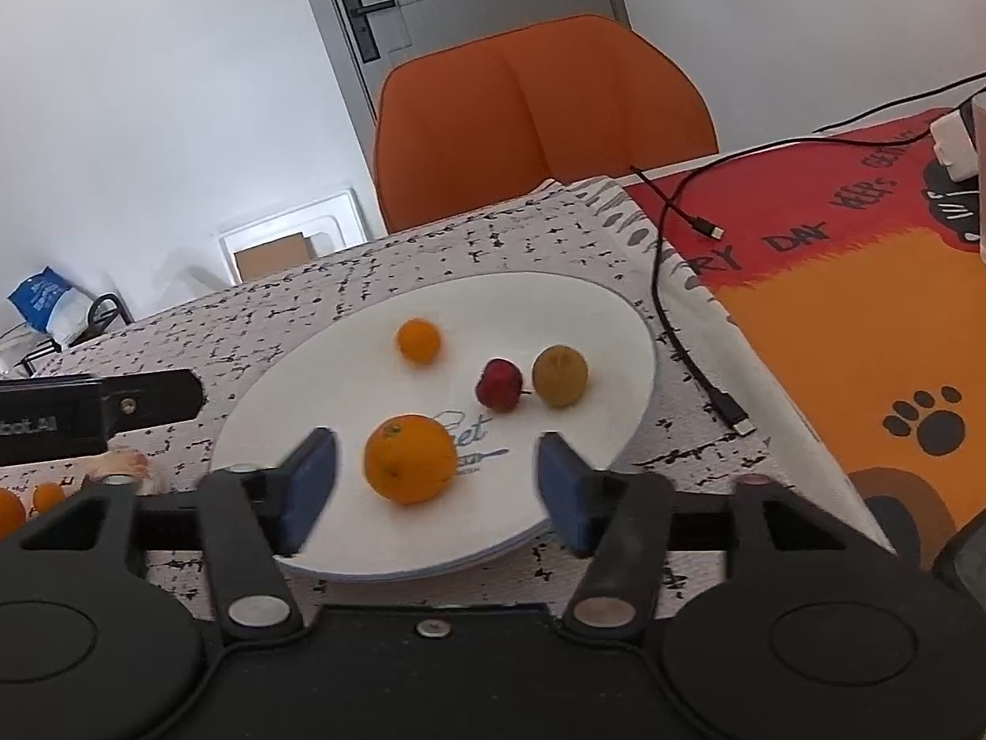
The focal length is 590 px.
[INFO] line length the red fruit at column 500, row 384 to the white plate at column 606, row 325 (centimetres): 5.7
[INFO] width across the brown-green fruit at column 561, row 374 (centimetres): 2.8
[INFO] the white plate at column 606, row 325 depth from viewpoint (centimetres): 26.9
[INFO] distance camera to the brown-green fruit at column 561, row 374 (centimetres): 25.6
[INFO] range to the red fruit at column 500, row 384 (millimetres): 271
